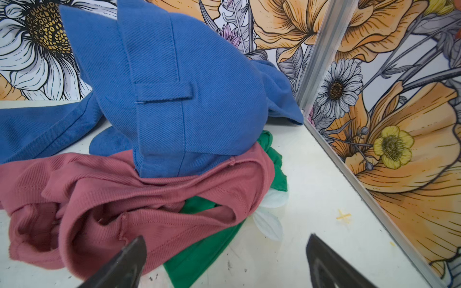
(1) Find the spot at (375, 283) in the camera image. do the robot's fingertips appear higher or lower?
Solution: higher
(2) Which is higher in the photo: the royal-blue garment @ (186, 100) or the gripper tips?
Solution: the royal-blue garment @ (186, 100)
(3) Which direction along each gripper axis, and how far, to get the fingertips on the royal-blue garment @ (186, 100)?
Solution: left by 3.4 cm, up by 6.0 cm, forward by 8.7 cm
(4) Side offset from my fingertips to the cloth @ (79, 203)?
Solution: left by 11.3 cm
